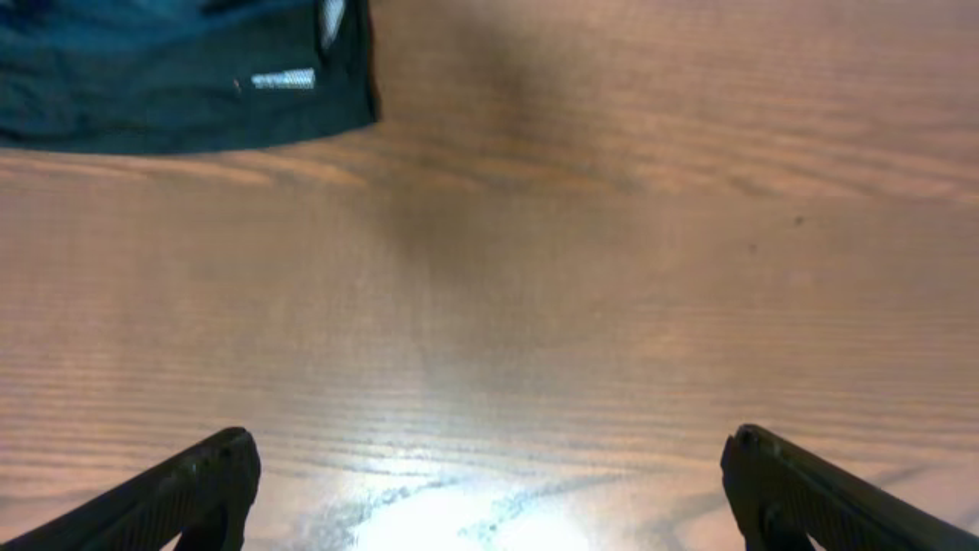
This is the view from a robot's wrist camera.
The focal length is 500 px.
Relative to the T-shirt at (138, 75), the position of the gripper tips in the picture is lower.
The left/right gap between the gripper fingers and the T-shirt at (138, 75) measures 20 cm left.
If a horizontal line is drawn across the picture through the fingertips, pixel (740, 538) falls below it.
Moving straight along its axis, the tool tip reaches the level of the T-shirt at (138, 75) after 23 cm.
